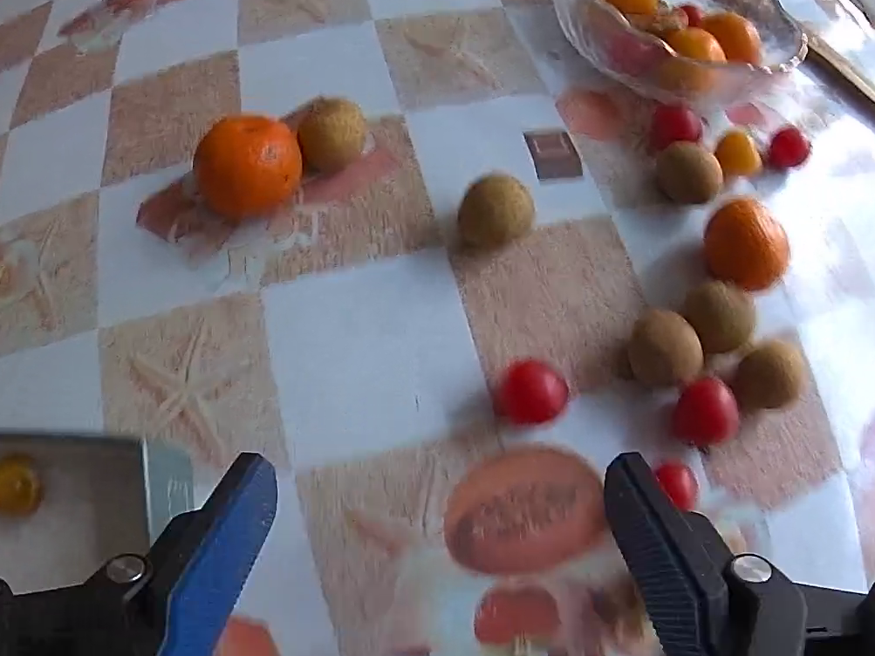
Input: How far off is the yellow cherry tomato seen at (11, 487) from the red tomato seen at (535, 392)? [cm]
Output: Approximately 17.2 cm.
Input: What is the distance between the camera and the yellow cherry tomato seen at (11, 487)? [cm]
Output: Approximately 12.7 cm.
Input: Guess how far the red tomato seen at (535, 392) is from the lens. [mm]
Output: 153 mm.
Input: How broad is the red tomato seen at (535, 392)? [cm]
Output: About 2.1 cm.
